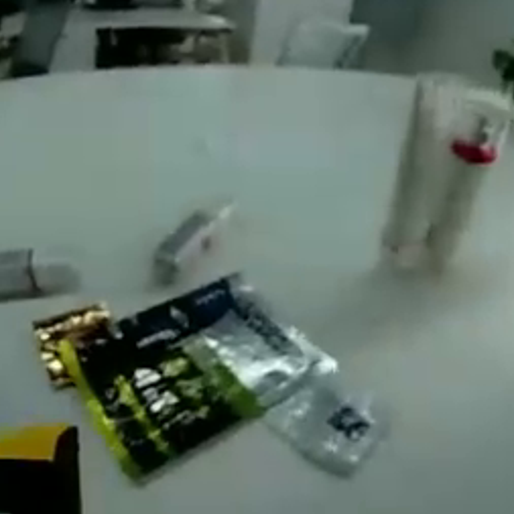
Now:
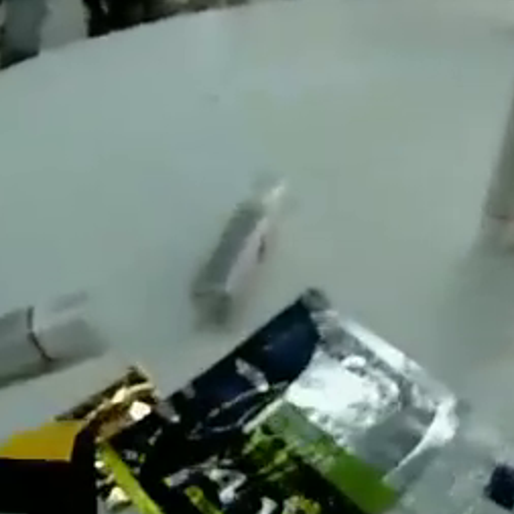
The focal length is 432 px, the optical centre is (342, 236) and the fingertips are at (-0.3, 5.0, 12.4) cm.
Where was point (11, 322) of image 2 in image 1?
[14, 256]
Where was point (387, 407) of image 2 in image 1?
[270, 354]
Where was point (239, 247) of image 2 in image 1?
[188, 238]
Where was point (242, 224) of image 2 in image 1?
[193, 224]
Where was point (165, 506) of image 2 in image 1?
[97, 390]
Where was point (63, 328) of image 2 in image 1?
[54, 268]
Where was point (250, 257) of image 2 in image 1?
[196, 246]
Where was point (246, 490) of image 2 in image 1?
[157, 389]
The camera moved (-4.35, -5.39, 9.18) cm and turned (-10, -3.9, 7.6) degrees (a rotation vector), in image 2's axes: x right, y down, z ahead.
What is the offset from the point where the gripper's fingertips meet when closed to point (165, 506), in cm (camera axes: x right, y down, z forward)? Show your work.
Same point in image 1: (97, 390)
Lens distortion: too large to triangulate
Depth by eye: about 16.0 cm
Right of the camera: about -8.2 cm
Down from the camera: about 12.6 cm
Offset = (right, down, depth) - fingertips = (-8.2, 12.6, 16.0) - (-0.3, 5.0, 12.4) = (-7.9, 7.6, 3.6) cm
Would the fingertips close on that exact spot? no
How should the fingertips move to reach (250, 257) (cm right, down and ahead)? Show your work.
Same point in image 1: (196, 246)
Lens distortion: small
Without the rotation = (196, 246) rotated by (10, 3.9, -7.6) degrees = (225, 188)
Parallax in y = 188 - 257 = -69 px
Pixels from centre = 188 - 236 = -48 px
Depth = (focal length * move down - pixels from centre * move ahead) / parallax = (432 * (-5.39) - (-48) * 9.18) / (-69) = (-2328.48 - (-440.64)) / (-69) = -1887.84 / (-69) = 27.4 cm
Right of the camera = (x - centre x) * depth / focal length = (250 - 342) * 27.4 / 432 = -5.8 cm
Down from the camera = (y - centre y) * depth / focal length = (257 - 236) * 27.4 / 432 = 1.3 cm
Offset = (right, down, depth) - fingertips = (-5.8, 1.3, 27.4) - (-0.3, 5.0, 12.4) = (-5.5, -3.7, 15.0) cm
Would the fingertips close on that exact spot? no
